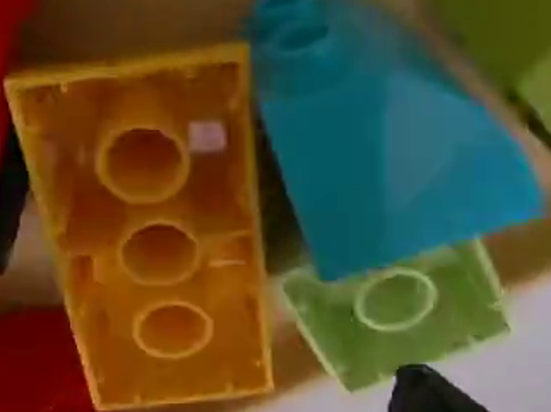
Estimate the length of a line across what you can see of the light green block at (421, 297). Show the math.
Real size ≈ 3.4 cm
Edges: (304, 337), (497, 272)
Apparent size = √((497 - 304)² + (337 - 272)²) = 204 px
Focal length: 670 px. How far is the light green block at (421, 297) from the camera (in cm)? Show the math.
Distance = focal length · real size / apparent size = 670 · 3.4 / 204 = 11.2 cm
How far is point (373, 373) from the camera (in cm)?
12.0
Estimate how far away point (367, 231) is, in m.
0.089
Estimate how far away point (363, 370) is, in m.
0.119
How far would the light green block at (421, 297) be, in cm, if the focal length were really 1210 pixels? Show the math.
Distance = focal length · real size / apparent size = 1210 · 3.4 / 204 = 20.2 cm
